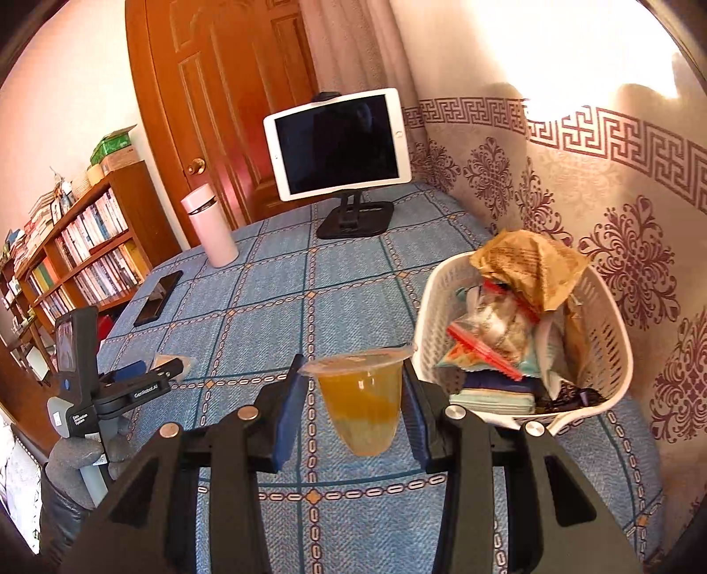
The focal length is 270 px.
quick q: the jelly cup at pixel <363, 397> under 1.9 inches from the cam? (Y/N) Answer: N
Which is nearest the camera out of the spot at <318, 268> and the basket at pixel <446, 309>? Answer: basket at pixel <446, 309>
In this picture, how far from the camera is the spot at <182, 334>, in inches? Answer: 14.0
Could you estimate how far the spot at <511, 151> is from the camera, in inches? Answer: 12.0
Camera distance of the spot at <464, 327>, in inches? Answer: 6.3
